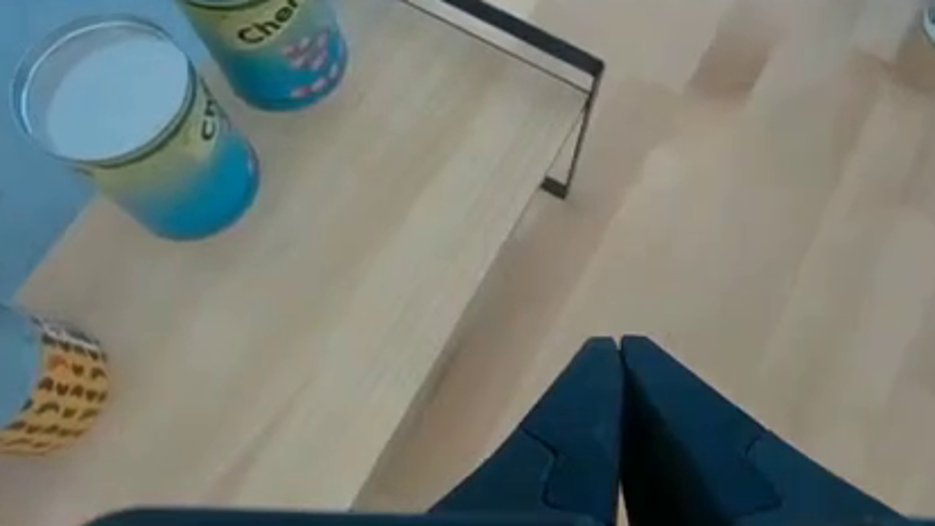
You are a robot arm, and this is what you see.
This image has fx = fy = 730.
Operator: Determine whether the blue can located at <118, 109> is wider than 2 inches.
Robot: yes
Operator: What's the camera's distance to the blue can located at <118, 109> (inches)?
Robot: about 11.5 inches
